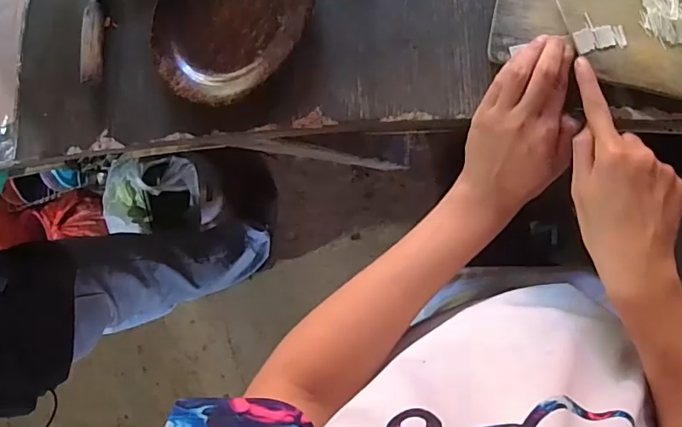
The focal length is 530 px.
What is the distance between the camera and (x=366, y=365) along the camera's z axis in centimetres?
41.0

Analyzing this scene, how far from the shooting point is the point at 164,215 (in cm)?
130.0

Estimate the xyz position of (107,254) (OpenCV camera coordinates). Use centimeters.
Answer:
(-48.1, 7.4, 99.0)

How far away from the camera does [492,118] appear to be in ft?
1.345

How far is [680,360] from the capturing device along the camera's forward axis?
0.310 m

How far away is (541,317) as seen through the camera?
0.389m

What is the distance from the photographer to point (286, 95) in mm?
498

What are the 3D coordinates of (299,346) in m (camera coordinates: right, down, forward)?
(-0.035, 0.106, 0.413)

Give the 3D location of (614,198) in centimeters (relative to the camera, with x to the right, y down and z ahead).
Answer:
(18.9, -1.2, 33.0)

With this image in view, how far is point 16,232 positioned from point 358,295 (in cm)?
166.5

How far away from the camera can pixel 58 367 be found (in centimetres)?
80.6

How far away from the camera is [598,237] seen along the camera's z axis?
347 millimetres

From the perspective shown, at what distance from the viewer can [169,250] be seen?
121.5 centimetres
